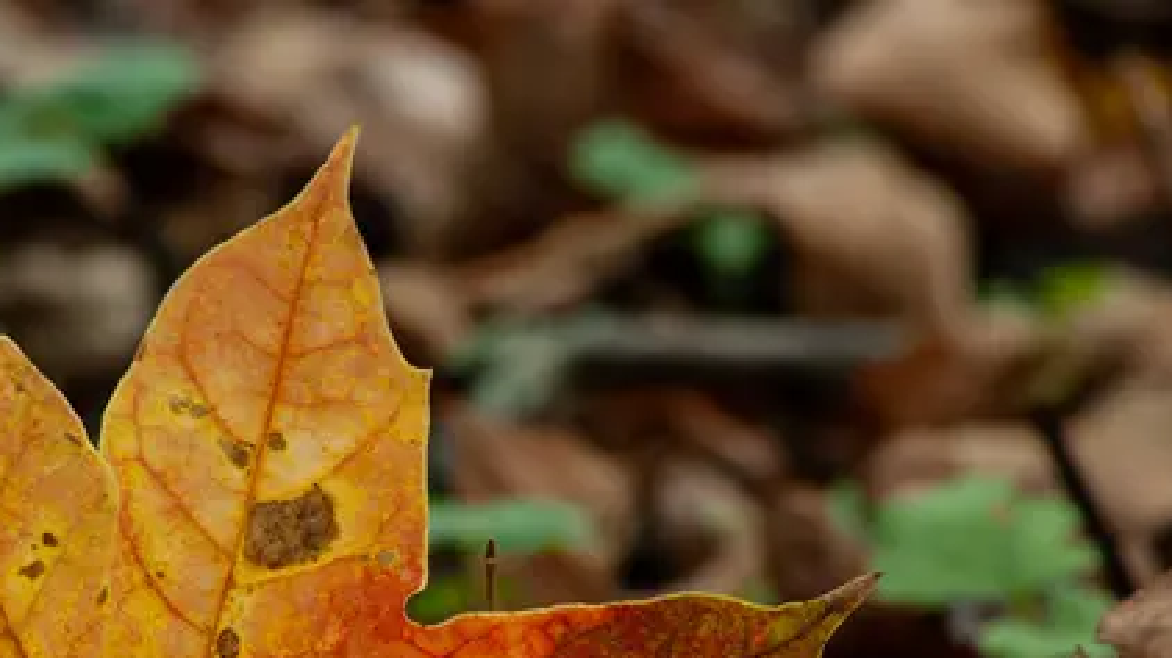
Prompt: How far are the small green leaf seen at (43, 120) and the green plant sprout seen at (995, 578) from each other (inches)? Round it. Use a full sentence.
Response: Between the small green leaf seen at (43, 120) and the green plant sprout seen at (995, 578), the distance is 7 inches.

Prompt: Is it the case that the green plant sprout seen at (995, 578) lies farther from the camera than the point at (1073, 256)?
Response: Nope

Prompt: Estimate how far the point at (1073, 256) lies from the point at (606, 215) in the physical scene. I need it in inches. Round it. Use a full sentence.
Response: The distance of the point at (606, 215) from the point at (1073, 256) is about 3 inches.

